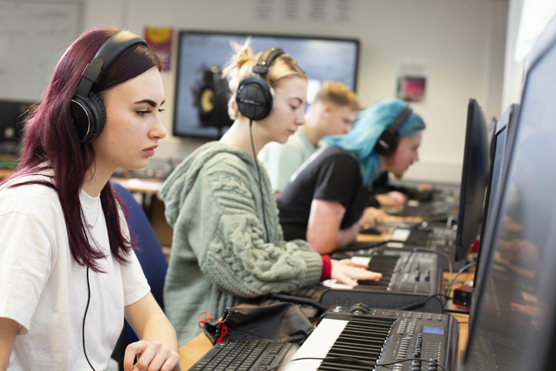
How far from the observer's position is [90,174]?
1027mm

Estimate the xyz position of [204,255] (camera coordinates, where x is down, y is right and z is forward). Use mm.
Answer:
(157, -165, 1445)

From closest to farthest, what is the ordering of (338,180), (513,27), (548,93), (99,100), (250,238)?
1. (548,93)
2. (99,100)
3. (250,238)
4. (338,180)
5. (513,27)

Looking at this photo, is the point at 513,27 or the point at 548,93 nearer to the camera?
the point at 548,93

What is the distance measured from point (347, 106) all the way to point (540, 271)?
284 centimetres

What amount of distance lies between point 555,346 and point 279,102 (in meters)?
1.45

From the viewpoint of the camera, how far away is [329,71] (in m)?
5.29

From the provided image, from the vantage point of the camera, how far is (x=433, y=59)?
5.29 m

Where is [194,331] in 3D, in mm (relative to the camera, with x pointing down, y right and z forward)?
(339, -193, 1491)

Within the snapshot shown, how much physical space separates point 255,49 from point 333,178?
342 centimetres

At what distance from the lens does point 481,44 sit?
5.20 meters

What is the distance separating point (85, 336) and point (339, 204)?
120 cm

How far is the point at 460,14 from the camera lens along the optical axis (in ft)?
17.1

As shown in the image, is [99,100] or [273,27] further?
[273,27]

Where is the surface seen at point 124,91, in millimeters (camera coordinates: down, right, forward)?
(-148, -242, 1005)

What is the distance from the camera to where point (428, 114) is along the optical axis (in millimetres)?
5316

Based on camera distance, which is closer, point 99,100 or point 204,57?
point 99,100

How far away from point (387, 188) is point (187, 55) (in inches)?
90.0

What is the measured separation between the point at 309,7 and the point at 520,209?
5198mm

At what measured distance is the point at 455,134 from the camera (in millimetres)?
5254

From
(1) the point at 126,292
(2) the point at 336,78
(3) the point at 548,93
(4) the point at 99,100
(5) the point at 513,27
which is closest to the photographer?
(3) the point at 548,93

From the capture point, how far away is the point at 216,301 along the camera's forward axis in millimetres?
1483

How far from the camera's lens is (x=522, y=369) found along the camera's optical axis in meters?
0.35
